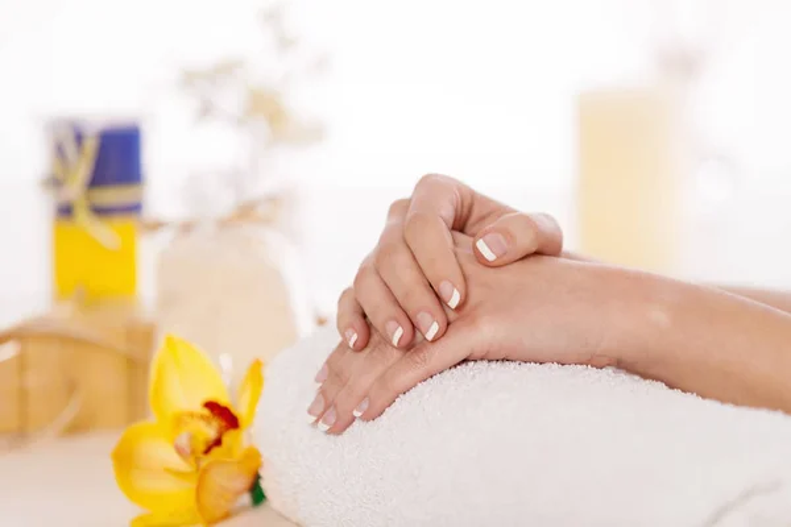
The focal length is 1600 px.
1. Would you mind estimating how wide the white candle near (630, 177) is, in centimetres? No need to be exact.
8
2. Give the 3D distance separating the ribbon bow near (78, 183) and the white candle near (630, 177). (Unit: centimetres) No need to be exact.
45
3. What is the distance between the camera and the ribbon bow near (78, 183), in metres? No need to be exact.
1.16
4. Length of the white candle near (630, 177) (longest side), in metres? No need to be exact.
0.15
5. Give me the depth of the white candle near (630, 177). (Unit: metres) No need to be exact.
1.32
